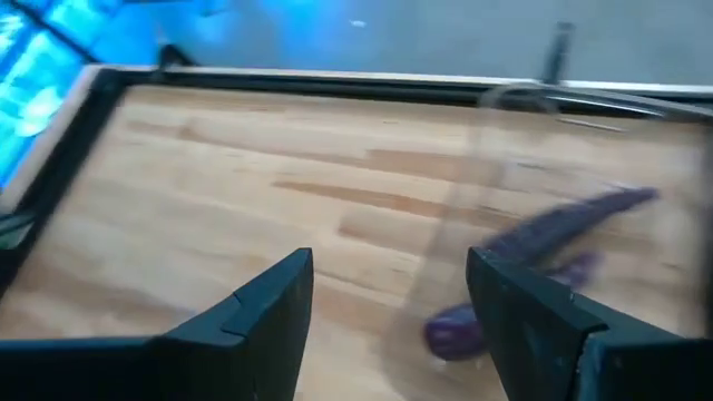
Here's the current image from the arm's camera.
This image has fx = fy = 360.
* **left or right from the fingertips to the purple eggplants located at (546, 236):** Right
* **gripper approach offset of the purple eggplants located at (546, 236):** 195 mm
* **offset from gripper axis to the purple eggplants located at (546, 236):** 152 mm right, 86 mm down
